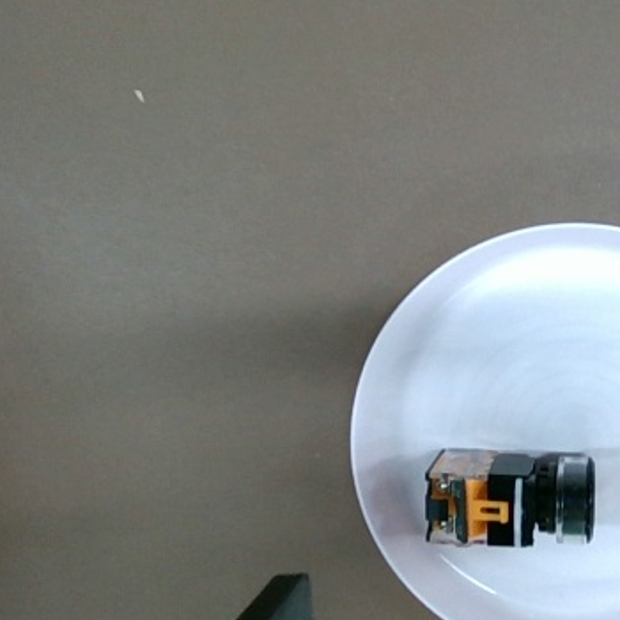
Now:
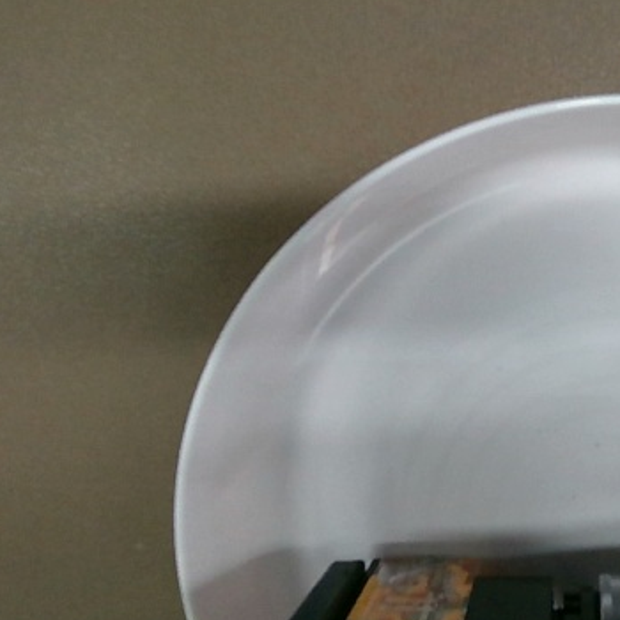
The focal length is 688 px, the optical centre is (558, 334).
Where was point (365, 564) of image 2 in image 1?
[439, 450]
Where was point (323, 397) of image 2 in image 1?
[421, 368]
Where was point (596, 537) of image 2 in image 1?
[560, 441]
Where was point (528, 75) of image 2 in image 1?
[522, 210]
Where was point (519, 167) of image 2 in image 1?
[518, 254]
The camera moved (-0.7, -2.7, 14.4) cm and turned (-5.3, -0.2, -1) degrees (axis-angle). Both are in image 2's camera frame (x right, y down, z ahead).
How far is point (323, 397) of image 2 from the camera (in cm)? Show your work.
Match in image 1: (421, 368)
Lens distortion: small
Corrected for the turn = (421, 368) rotated by (5.3, 0.2, 1) degrees = (423, 302)
Parallax in x = 423 − 323 = 100 px
Pixels from centre = 423 − 558 = -135 px
Depth = (focal length × move right − pixels from centre × move ahead) ÷ parallax = (688 × (-0.7) − (-135) × 14.4) ÷ 100 = (-481.6 − (-1944)) ÷ 100 = 1462.4 ÷ 100 = 14.6 cm
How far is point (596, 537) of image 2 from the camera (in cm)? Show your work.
Match in image 1: (560, 441)
Lens distortion: small
Corrected for the turn = (560, 441) rotated by (5.3, 0.2, 1) degrees = (561, 377)
Parallax in y = 377 − 537 = -160 px
Pixels from centre = 377 − 334 = 43 px
Depth = (focal length × move down − pixels from centre × move ahead) ÷ parallax = (688 × (-2.7) − 43 × 14.4) ÷ (-160) = (-1857.6 − 619.2) ÷ (-160) = -2476.8 ÷ (-160) = 15.5 cm
